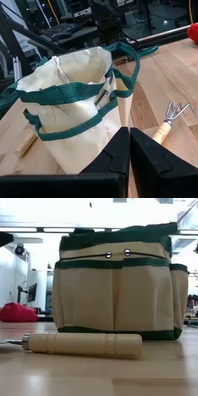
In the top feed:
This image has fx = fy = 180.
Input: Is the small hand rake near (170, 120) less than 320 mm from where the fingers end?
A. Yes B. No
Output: A. Yes
